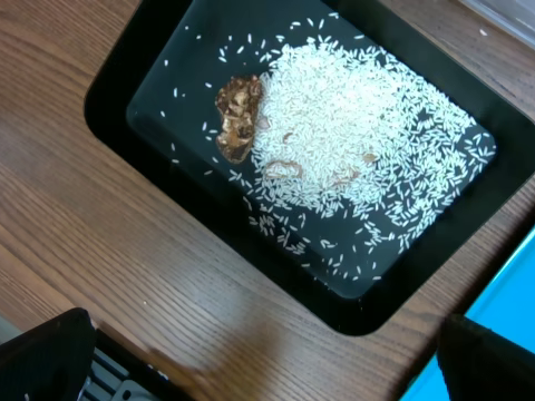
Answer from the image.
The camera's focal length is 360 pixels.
How far from the tips of my gripper is the brown food scrap @ 240,94? Round it.
Answer:
approx. 0.19m
Is 0.09m more than the distance from the fingertips to the black tray @ 353,305? True or false?
Answer:
false
